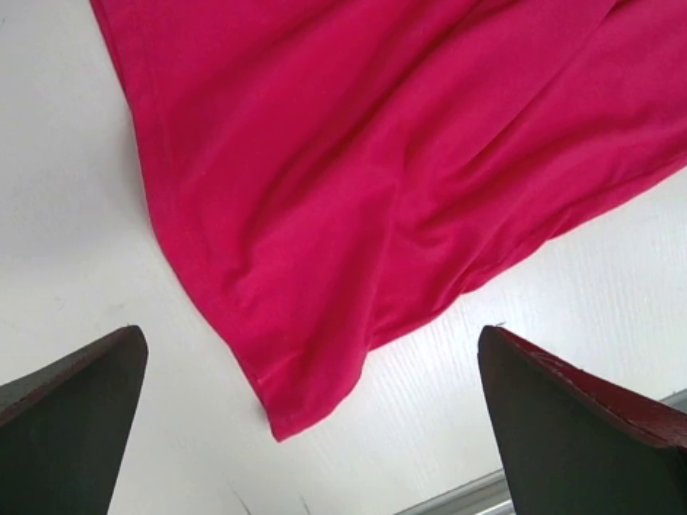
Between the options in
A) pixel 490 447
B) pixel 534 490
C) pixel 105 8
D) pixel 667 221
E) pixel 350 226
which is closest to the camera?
pixel 534 490

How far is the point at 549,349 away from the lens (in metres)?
0.429

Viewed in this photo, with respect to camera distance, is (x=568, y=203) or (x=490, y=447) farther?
(x=490, y=447)

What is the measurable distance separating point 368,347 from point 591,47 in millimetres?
222

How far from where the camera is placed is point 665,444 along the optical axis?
75 millimetres

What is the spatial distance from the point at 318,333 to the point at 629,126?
0.752 ft

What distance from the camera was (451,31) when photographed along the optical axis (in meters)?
0.309

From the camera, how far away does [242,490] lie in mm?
419

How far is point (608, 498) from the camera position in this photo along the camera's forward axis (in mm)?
85

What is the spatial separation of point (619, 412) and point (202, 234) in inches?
10.67

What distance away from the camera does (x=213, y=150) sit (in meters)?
0.305

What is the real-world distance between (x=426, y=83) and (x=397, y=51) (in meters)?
0.024

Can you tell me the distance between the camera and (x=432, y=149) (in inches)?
13.07

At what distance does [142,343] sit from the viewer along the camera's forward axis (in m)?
0.146

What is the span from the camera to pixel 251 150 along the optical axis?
31.1 cm

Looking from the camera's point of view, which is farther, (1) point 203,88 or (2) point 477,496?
(2) point 477,496

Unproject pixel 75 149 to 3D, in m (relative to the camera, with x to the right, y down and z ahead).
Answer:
(-0.142, -0.057, 0.295)

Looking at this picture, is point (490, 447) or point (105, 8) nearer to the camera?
point (105, 8)

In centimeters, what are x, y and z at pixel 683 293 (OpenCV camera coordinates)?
(25.4, 2.7, 43.7)

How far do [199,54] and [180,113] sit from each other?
0.031 meters

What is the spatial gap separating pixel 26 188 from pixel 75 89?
6.0cm

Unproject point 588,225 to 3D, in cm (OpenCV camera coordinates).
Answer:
(16.4, -2.1, 39.0)

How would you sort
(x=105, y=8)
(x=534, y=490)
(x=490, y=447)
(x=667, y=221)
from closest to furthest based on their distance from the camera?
(x=534, y=490)
(x=105, y=8)
(x=667, y=221)
(x=490, y=447)
